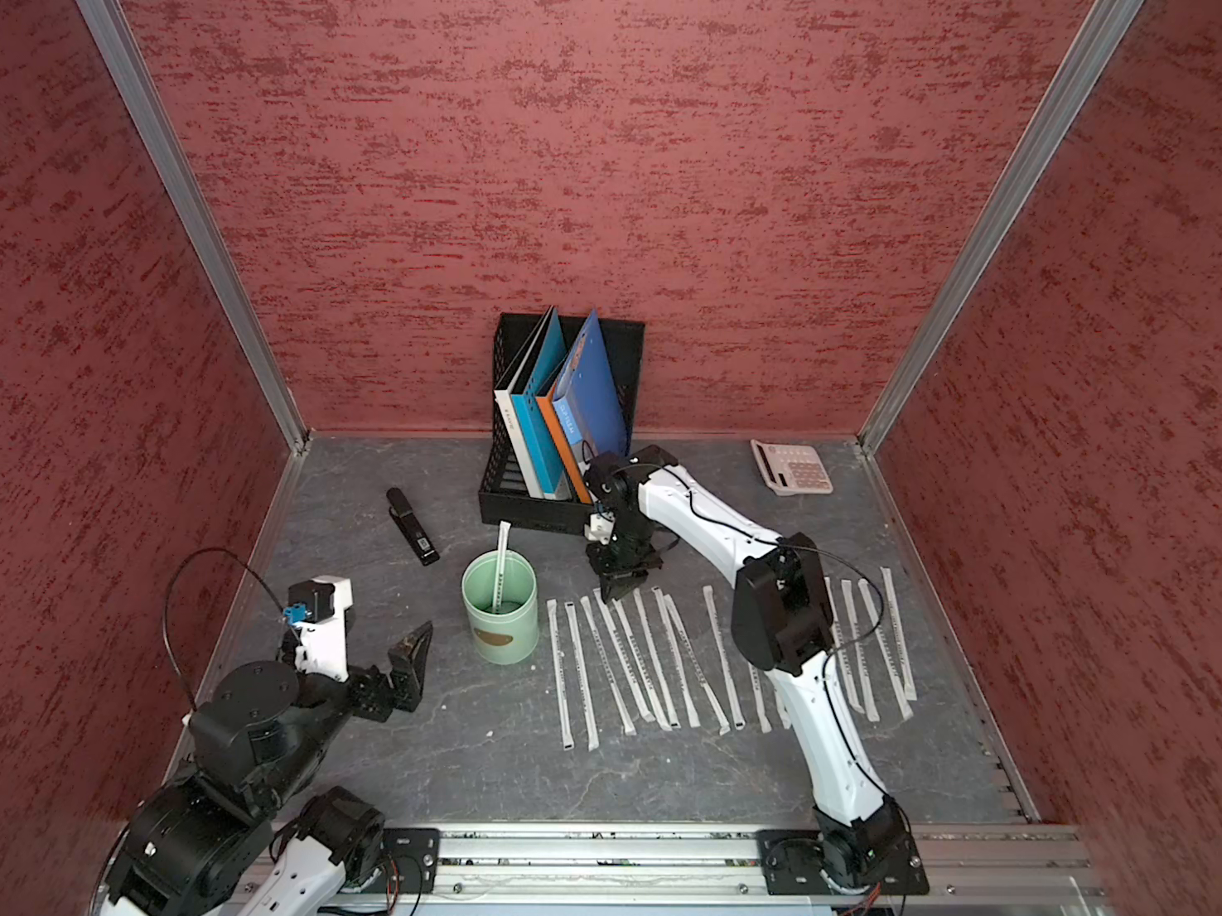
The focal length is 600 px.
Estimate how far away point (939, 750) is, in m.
0.849
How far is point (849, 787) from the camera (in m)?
0.646
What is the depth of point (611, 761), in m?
0.836
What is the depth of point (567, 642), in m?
0.946
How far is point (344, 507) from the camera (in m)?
1.115
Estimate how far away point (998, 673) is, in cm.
91.5
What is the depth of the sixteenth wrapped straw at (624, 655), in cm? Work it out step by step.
Physical size ≈ 22.2 cm
Opposite edges: (594, 590), (653, 720)
Size in pixels = sqrt((653 - 594)^2 + (720 - 590)^2) = 143 px
Depth = focal length * physical size / size in pixels = 600 * 22.2 / 143 = 93.1 cm
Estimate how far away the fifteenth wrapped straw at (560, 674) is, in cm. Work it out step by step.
Physical size ≈ 23.7 cm
Opposite edges: (549, 598), (570, 751)
Size in pixels = sqrt((570 - 549)^2 + (751 - 598)^2) = 154 px
Depth = focal length * physical size / size in pixels = 600 * 23.7 / 154 = 92.3 cm
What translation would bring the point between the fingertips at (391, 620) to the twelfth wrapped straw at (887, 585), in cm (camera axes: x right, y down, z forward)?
73.5, 1.8, 36.5
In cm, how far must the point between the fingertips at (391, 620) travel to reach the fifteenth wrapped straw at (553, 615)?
37.6
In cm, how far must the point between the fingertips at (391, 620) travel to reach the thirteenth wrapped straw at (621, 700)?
40.3
